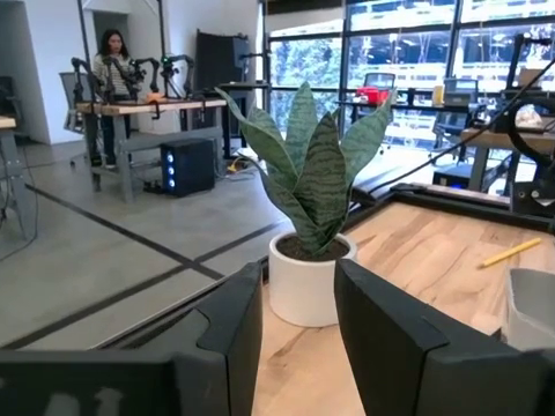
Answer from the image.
Input: For my depth test, please say which of point (456,202) and the potted plant @ (310,220) is the farther object.
Output: Point (456,202) is further.
Input: From the camera, how far is point (73,175) (centimetres)?
Output: 423.2 centimetres.
Input: Of point (198,347) and point (542,19), which is a longer way from the camera?
Output: Farther: point (542,19)
Input: How far back from the lens is point (510,242) (centimetres)?
Output: Depth: 62.4 centimetres.
